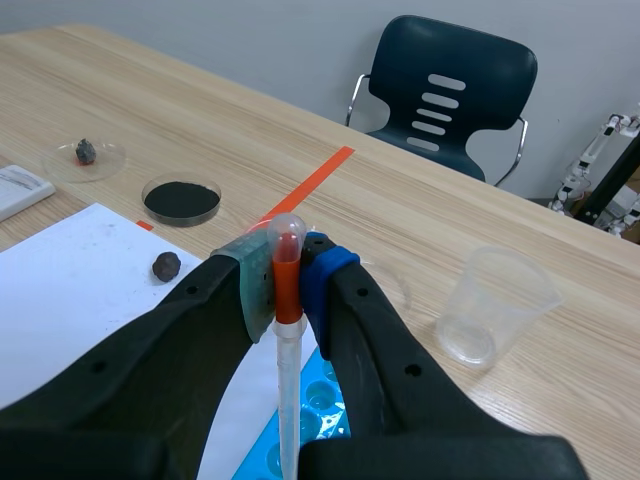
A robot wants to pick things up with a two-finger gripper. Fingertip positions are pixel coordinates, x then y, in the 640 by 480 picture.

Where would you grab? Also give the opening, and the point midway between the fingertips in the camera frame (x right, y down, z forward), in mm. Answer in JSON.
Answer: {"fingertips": [[141, 275], [192, 267]], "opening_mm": 47, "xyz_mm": [-155, 33, 380]}

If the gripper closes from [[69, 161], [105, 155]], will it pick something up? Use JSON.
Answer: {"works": true}

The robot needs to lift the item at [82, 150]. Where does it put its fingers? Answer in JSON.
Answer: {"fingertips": [[68, 159], [105, 155]]}

